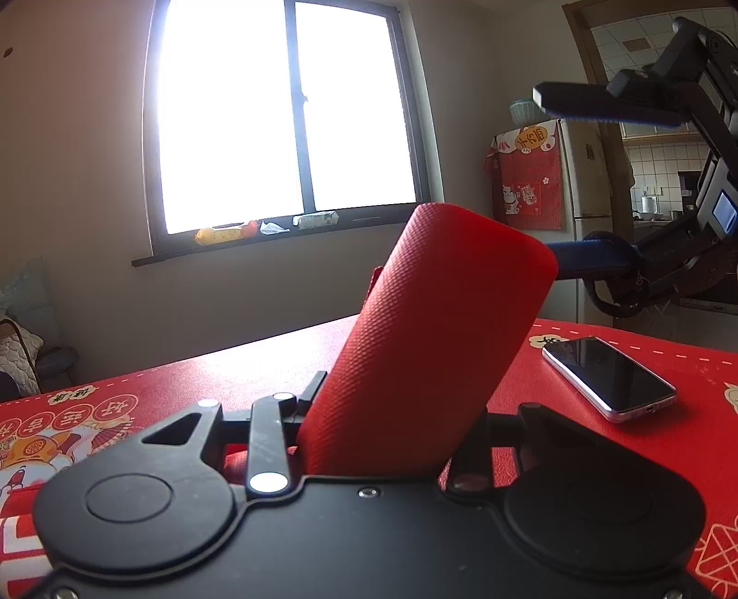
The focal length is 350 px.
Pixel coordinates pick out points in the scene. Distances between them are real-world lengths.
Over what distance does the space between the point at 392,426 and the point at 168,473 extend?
0.051 m

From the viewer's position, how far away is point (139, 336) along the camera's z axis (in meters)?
1.097

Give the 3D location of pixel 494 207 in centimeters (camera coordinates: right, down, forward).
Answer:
(71.8, -55.2, 188.6)

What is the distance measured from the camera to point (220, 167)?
4.336 feet

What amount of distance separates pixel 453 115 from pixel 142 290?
184.9 centimetres

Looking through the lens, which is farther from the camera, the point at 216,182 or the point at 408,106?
the point at 408,106

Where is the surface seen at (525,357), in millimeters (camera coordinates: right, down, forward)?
(157, 57, 327)

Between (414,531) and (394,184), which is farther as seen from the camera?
(394,184)

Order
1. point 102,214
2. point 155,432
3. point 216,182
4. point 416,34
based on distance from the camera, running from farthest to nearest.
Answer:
point 416,34 → point 216,182 → point 102,214 → point 155,432

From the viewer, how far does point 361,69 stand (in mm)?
1652

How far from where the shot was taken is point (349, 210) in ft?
5.131

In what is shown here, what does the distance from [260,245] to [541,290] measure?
54.23 inches

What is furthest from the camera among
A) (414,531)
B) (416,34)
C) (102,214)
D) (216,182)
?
(416,34)

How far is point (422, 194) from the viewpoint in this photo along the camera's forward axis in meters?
1.863

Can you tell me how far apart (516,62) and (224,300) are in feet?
8.429

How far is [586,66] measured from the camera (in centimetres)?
159.9

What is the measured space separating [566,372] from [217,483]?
11.31 inches

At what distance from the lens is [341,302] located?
1532 mm

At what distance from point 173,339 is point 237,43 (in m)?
1.432

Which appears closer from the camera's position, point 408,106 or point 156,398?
point 156,398

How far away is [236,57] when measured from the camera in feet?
4.207

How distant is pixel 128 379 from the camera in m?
0.387

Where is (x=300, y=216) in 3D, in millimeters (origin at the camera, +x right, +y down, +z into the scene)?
(-299, -363, 1433)
